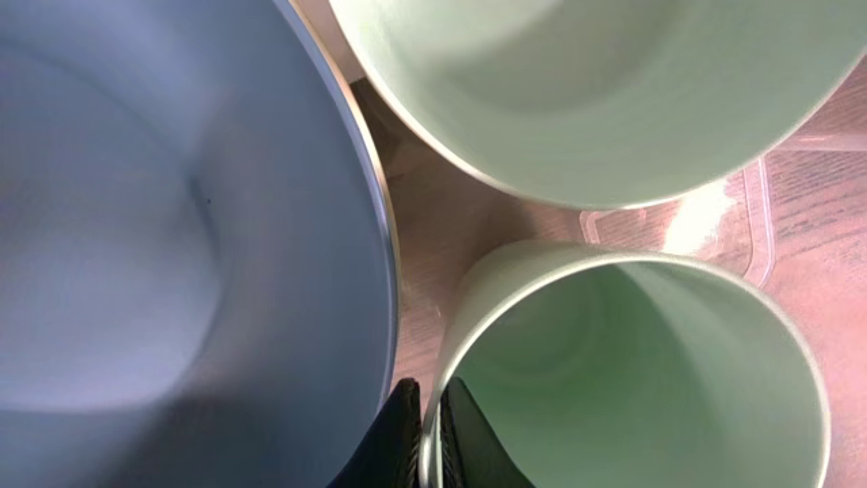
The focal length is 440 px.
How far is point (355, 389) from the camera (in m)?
0.11
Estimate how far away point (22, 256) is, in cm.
11.6
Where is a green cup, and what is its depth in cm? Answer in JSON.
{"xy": [598, 102], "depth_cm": 12.7}
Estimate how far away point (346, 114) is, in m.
0.08
